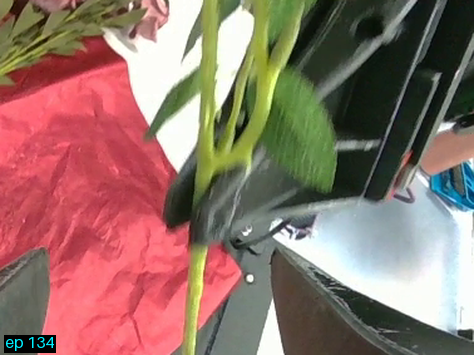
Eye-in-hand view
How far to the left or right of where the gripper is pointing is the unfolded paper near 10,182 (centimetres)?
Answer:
13.0 centimeters left, more or less.
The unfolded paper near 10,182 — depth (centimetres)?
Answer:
I'd estimate 42.0 centimeters.
